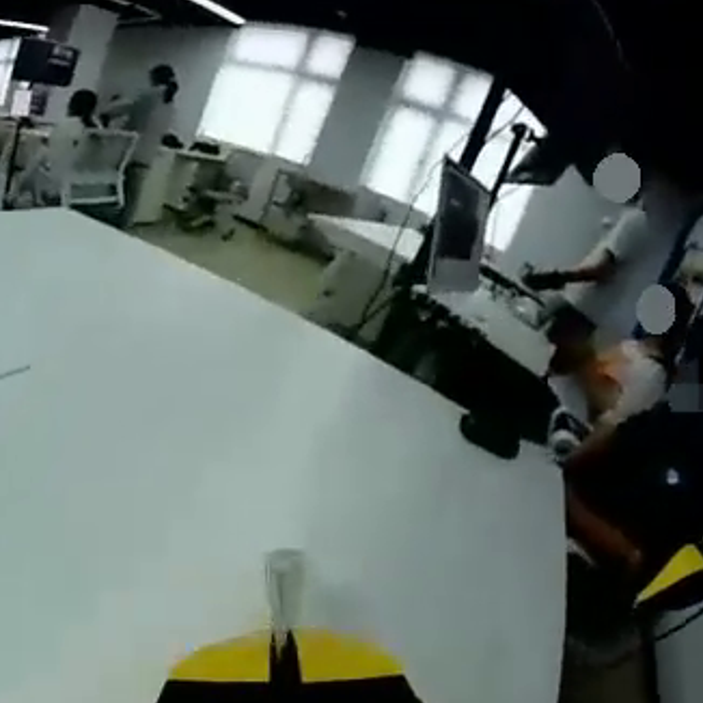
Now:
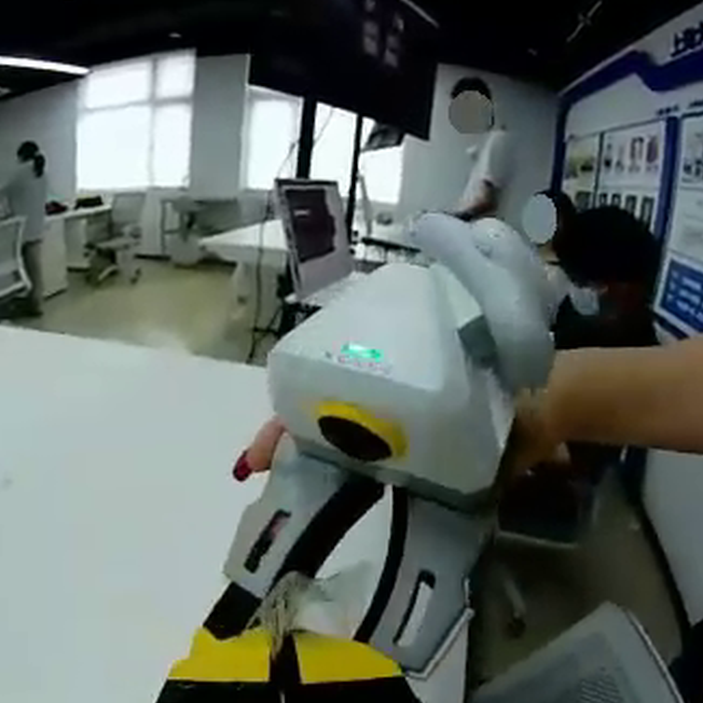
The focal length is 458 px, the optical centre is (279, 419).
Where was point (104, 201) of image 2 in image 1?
[221, 152]
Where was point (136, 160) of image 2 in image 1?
[265, 124]
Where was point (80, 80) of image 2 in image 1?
[234, 30]
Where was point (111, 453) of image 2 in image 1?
[166, 383]
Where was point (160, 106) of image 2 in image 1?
[305, 80]
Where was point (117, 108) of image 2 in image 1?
[262, 69]
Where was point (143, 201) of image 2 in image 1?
[259, 165]
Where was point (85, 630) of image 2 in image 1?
[55, 611]
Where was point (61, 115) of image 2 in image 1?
[205, 57]
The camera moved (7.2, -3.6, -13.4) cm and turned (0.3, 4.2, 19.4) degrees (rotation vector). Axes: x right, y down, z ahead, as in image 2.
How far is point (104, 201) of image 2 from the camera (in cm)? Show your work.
Match in image 1: (221, 152)
Lens distortion: too large to triangulate
Depth by eye ≈ 439.0 cm
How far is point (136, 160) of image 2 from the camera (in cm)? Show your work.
Match in image 1: (265, 124)
Lens distortion: too large to triangulate
Depth by eye ≈ 454.2 cm
